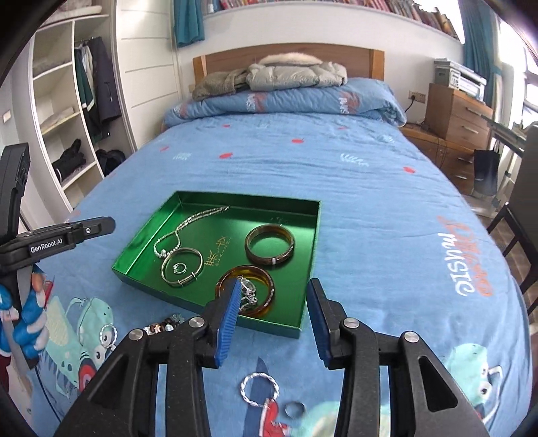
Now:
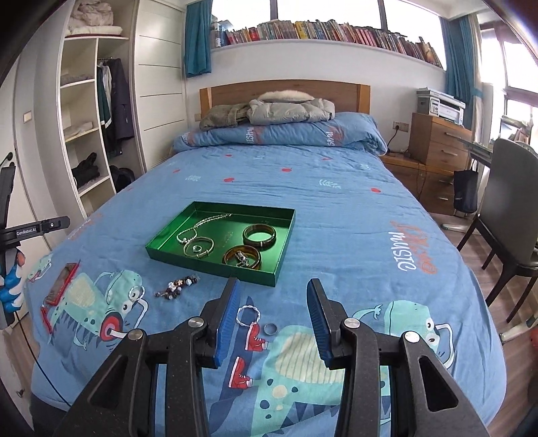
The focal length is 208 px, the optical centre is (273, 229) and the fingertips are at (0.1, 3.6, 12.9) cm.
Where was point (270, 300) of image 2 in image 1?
[293, 363]
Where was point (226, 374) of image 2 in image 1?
out of view
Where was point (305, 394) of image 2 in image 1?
out of view
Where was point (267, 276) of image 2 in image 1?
[287, 330]
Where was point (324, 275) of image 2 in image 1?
[371, 314]
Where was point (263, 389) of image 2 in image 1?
out of view
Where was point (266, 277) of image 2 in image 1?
[286, 331]
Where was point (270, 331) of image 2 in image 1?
[295, 412]
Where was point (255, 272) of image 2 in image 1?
[269, 324]
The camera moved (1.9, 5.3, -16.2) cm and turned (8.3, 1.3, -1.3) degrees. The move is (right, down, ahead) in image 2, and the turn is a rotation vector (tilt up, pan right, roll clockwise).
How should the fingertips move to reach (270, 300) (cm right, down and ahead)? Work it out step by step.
In image 1: (293, 363)
Lens distortion: too large to triangulate
Depth ≈ 32.8 cm
Right of the camera ≈ -0.5 cm
Down from the camera ≈ 11.6 cm
From the fingertips = (right, down, depth) - fingertips = (-0.5, 11.6, 32.8) - (0.1, 3.6, 12.9) = (-0.6, 8.0, 19.9) cm
Would closing now pinch that exact spot? no
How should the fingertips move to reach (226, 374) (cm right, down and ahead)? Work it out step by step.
In image 1: out of view, so can't triangulate
Depth ≈ 22.5 cm
Right of the camera ≈ -6.5 cm
Down from the camera ≈ 19.7 cm
From the fingertips = (right, down, depth) - fingertips = (-6.5, 19.7, 22.5) - (0.1, 3.6, 12.9) = (-6.6, 16.1, 9.6) cm
Would closing now pinch that exact spot? no
